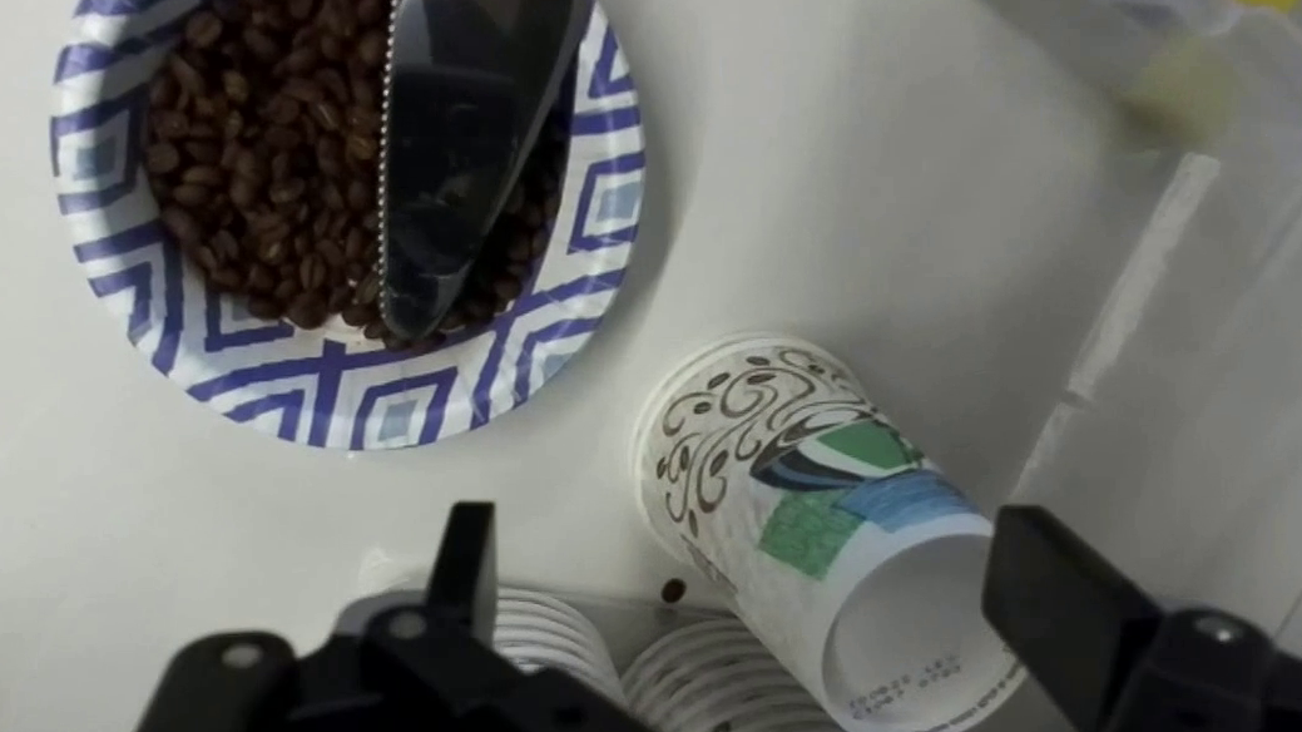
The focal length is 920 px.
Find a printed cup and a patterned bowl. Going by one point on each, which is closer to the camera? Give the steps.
Printed cup: pixel (795, 500), depth ≈ 23.5 cm
Patterned bowl: pixel (311, 385), depth ≈ 26.4 cm
Compare the depths: 23.5 < 26.4
Closer: printed cup
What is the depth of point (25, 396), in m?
0.274
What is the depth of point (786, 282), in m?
0.309
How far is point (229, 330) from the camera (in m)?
0.259
